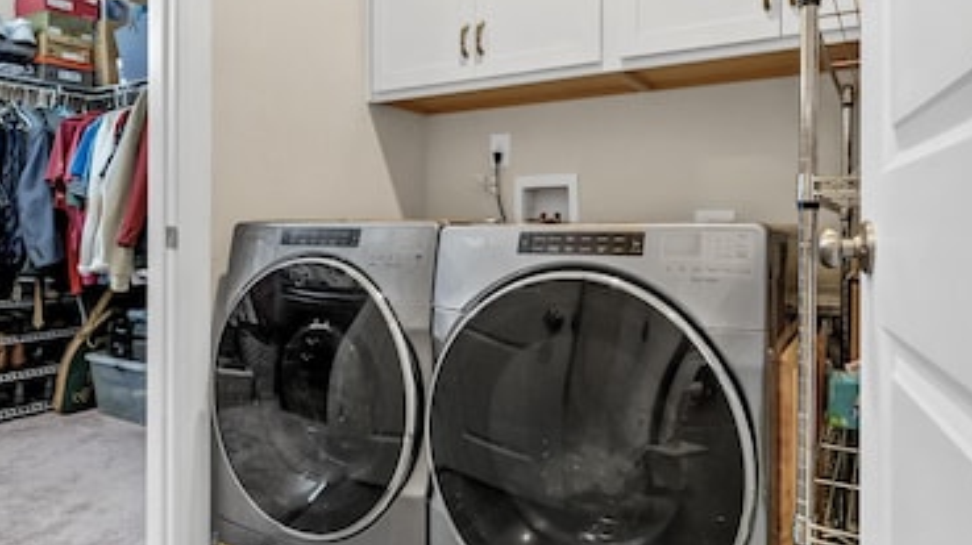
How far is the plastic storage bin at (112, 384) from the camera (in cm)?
293.4
